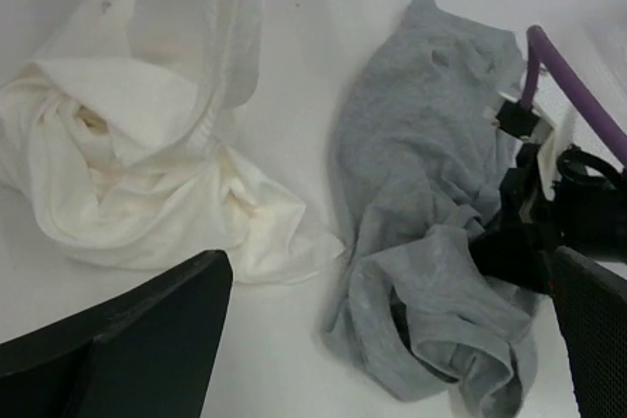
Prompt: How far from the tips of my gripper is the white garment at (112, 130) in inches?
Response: 10.5

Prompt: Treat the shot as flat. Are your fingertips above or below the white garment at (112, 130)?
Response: below

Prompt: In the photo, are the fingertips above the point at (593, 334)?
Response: yes

